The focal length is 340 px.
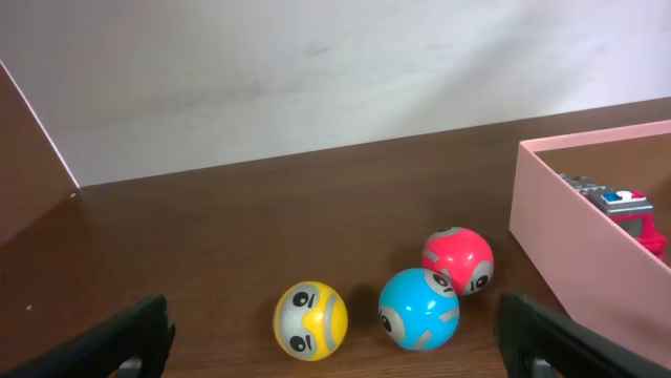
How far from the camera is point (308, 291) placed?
0.828 feet

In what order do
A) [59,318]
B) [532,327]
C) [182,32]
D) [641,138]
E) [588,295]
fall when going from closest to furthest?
[532,327] < [588,295] < [641,138] < [59,318] < [182,32]

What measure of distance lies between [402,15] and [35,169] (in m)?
0.689

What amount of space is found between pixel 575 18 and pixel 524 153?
377 millimetres

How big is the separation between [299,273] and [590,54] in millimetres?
579

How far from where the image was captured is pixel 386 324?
25.1 cm

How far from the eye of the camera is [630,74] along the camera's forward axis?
0.561 m

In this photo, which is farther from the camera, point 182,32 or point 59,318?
point 182,32

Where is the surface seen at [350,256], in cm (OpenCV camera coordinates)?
(1.5, 7.2, 36.6)

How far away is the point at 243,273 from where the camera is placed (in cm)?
37.1

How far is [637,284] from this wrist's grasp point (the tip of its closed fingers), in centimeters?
20.2

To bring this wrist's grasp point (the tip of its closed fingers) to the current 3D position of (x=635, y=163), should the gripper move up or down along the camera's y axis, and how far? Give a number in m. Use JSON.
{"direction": "up", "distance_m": 0.057}

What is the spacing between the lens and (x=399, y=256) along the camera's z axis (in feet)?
1.160

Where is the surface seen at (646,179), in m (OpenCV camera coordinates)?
(0.283, -0.010, 0.307)

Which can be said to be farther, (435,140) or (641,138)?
(435,140)

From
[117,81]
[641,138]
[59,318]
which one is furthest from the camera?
[117,81]

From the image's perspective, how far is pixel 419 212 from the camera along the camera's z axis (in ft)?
1.358

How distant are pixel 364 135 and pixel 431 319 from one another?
435mm

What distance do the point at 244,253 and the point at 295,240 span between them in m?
0.061

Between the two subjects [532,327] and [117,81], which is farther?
[117,81]

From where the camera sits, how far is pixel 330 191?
494 mm

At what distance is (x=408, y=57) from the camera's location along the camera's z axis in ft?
1.814

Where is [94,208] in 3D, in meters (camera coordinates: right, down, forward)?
(-0.419, 0.032, 0.583)

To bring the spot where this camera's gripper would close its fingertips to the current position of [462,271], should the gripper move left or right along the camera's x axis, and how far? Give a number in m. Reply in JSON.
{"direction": "right", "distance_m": 0.101}

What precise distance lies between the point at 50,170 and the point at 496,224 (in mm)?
766

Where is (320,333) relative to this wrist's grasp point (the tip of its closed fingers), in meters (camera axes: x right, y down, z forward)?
(-0.011, 0.068, 0.147)

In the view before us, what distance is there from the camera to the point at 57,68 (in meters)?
0.573
